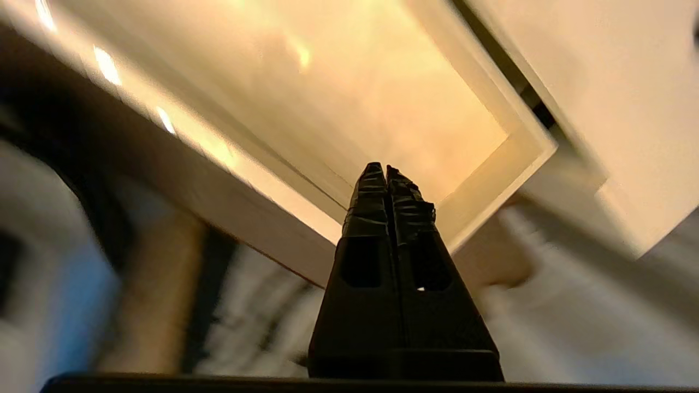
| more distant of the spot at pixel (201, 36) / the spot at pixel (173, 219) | the spot at pixel (173, 219) |
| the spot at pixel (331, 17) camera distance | 329 mm |
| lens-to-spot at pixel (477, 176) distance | 431 mm |
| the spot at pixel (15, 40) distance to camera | 521 mm |
